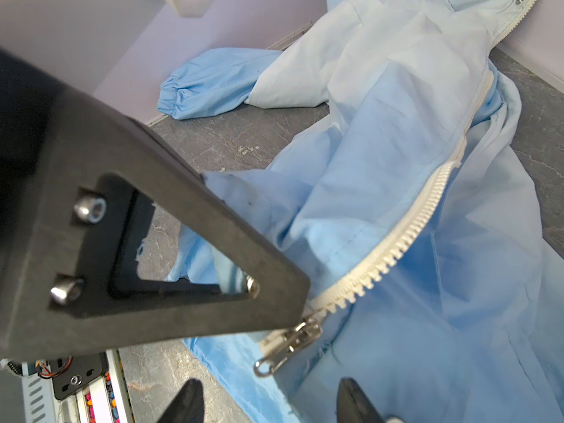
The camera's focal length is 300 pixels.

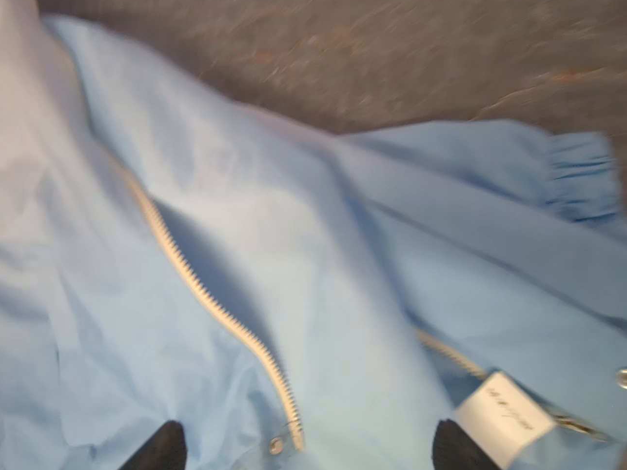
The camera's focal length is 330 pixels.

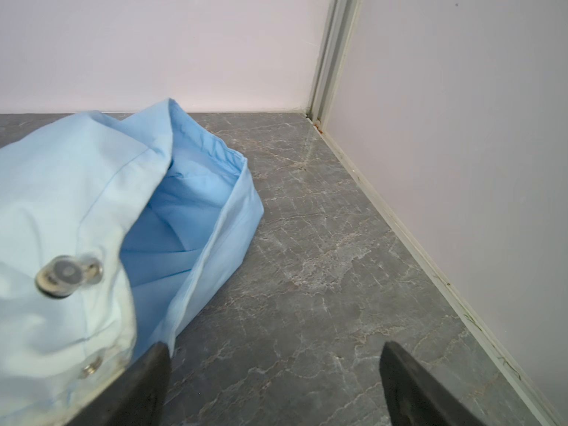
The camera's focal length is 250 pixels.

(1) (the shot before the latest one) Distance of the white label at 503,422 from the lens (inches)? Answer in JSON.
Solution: {"estimate_in": 7.6}
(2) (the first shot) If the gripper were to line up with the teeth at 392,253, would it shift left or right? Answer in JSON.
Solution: {"estimate": "right"}
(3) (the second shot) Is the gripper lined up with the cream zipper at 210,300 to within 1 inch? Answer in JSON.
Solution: {"estimate": false}
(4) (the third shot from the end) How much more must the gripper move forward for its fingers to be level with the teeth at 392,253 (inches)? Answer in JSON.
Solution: {"estimate_in": 0.8}
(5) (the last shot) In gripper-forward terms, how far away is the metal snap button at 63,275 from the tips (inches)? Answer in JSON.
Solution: {"estimate_in": 0.8}
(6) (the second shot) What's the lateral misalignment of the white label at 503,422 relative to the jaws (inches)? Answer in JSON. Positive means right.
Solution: {"right_in": 4.6}
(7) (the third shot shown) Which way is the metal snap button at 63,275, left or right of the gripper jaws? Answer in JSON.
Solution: {"estimate": "left"}
